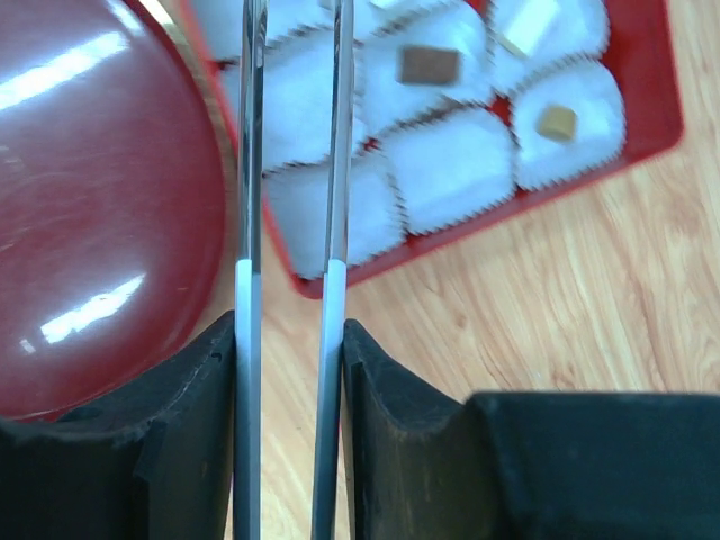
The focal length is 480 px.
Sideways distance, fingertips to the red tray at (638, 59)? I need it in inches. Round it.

8 inches right

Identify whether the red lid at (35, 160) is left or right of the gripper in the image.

left

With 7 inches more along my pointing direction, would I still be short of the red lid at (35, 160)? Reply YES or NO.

NO

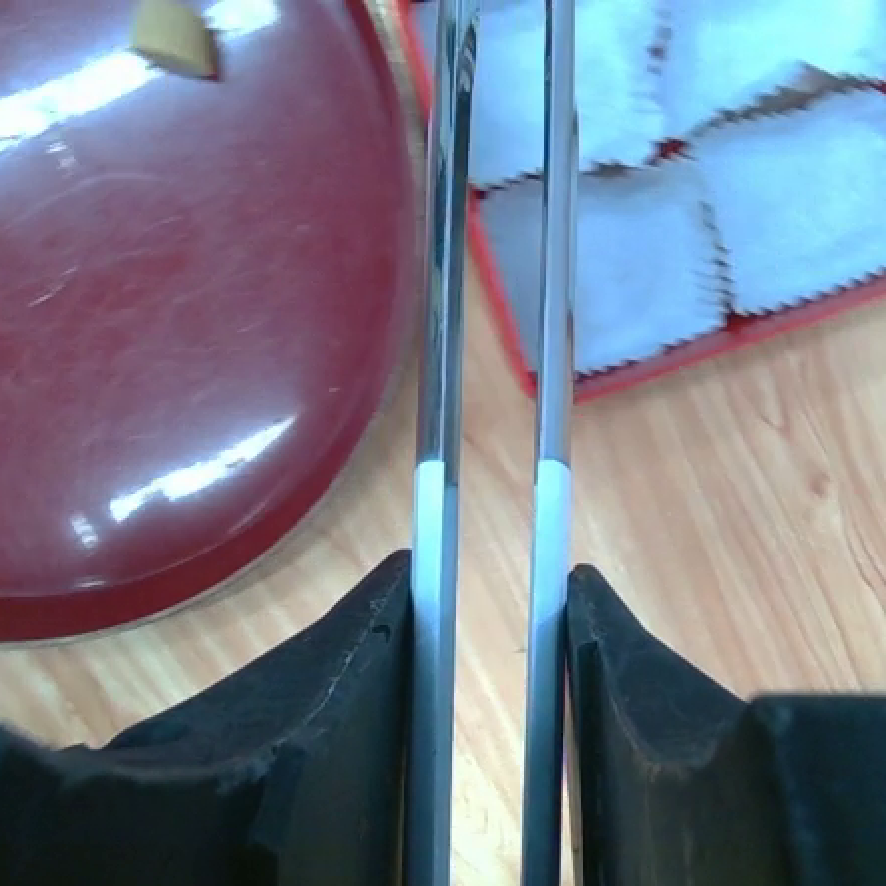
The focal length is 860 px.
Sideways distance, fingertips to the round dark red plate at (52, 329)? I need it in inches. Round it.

6 inches left

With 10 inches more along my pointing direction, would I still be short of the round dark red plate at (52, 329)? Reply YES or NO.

NO

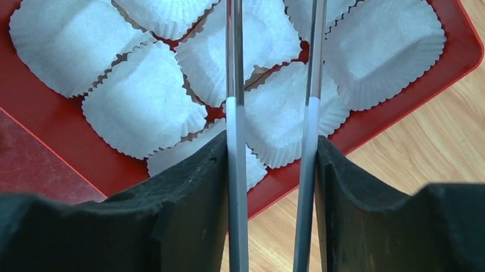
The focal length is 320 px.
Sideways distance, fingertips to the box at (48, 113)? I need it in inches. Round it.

6 inches left

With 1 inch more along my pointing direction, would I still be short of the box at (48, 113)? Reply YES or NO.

YES

